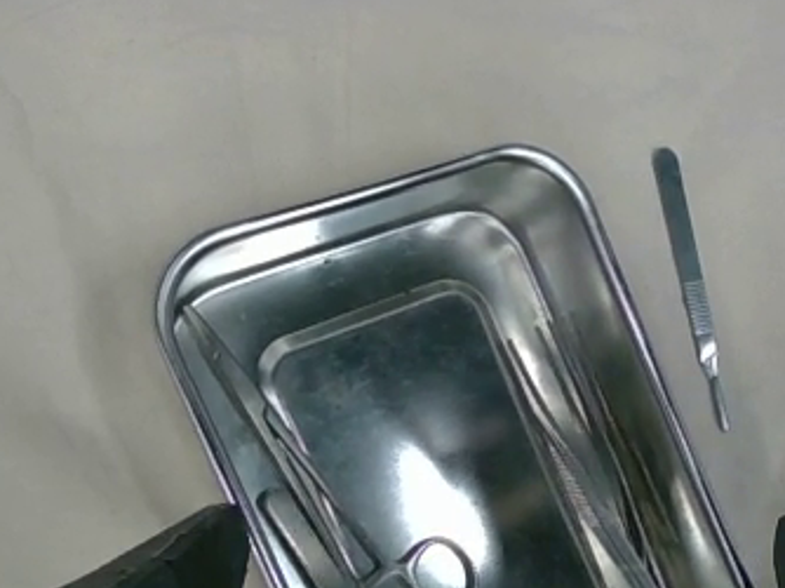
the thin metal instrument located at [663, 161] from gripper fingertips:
12 in
